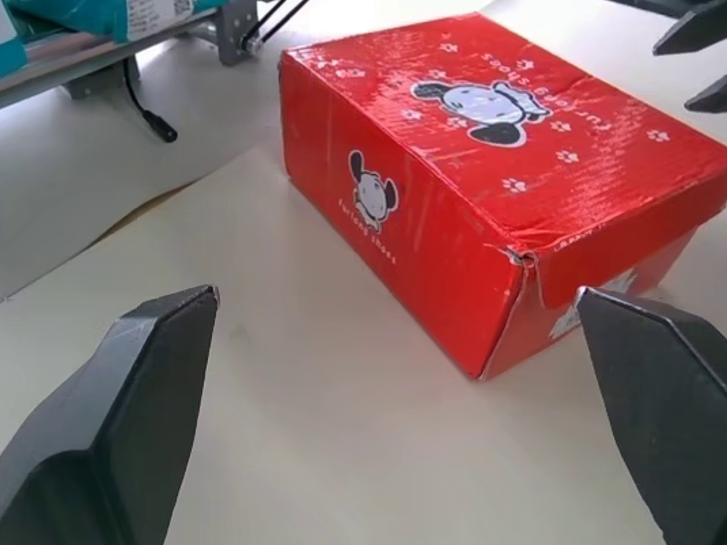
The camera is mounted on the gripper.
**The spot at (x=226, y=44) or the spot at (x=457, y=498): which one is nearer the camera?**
The spot at (x=457, y=498)

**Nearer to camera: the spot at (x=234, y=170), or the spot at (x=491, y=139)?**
The spot at (x=491, y=139)

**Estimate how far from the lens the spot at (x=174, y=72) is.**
Roughly 42.8 cm

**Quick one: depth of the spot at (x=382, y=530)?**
Roughly 20.5 cm

